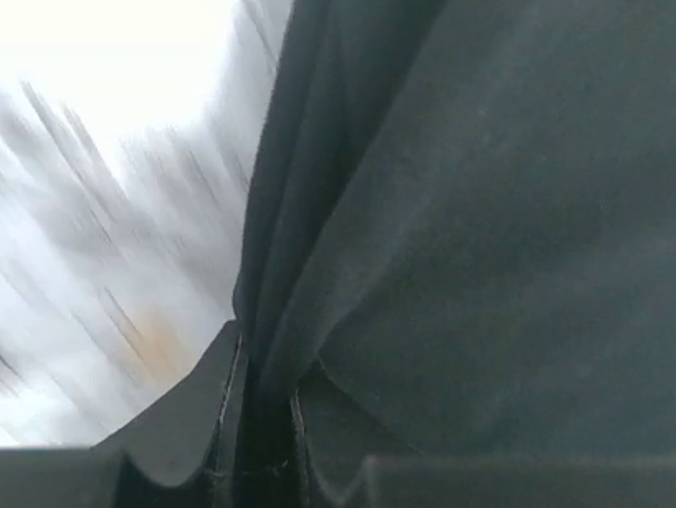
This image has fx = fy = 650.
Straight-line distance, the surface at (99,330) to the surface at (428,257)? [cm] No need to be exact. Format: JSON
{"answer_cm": 8}

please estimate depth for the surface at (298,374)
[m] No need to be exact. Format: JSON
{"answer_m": 0.11}

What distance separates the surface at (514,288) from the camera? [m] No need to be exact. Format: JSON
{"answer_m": 0.18}

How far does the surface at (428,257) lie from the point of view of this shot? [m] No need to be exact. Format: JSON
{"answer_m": 0.16}

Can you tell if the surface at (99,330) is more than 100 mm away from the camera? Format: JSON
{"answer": true}

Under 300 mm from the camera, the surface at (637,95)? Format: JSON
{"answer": true}

